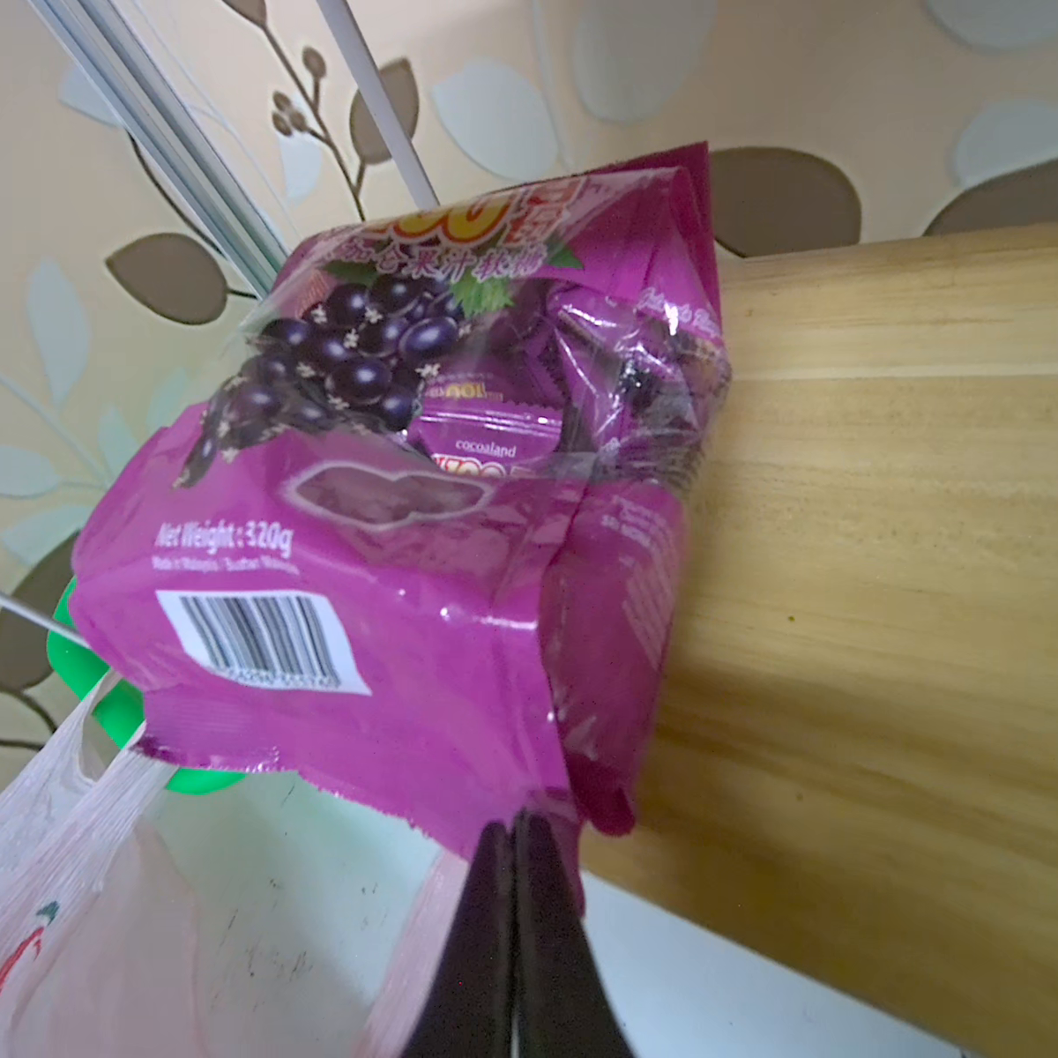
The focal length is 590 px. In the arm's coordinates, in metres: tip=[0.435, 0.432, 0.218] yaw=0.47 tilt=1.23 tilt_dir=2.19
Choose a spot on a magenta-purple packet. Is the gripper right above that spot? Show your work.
Magenta-purple packet: at (397, 548)
Spot straight below the gripper: (507, 852)
Gap right in the picture ~ -0.008 m
Gap up in the picture ~ 0.039 m
Picture right, in the arm's axes = (cos(yaw), sin(yaw)) = (cos(0.47), sin(0.47)) = (0.892, 0.453)
Picture up, in the arm's axes = (-sin(yaw), cos(yaw)) = (-0.453, 0.892)
Move = gap right * picture right + gap up * picture up = -0.008 * (0.892, 0.453) + 0.039 * (-0.453, 0.892) = (-0.025, 0.031) m
Goal = tip + move = (0.435, 0.432) + (-0.025, 0.031) = (0.410, 0.463) m
Distance to move = sqrt((-0.025)**2 + 0.031**2) = 0.040 m
Lined up (within 0.02 m)? 0.040 >= 0.02, so no
